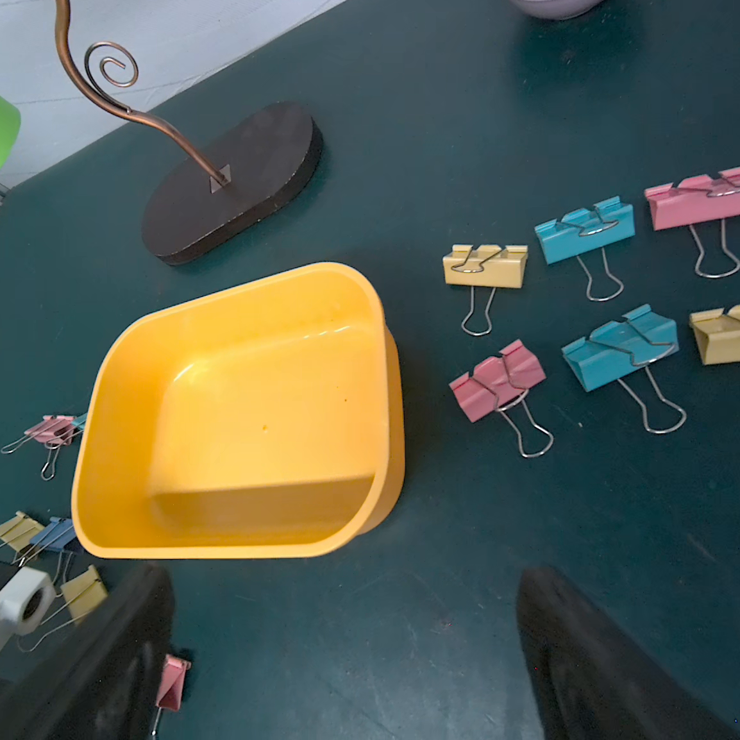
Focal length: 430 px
the blue clip at (585, 231) horizontal offset from tool tip = Right by 6.2 inches.
the pink clip at (705, 199) horizontal offset from tool tip = Right by 8.5 inches.
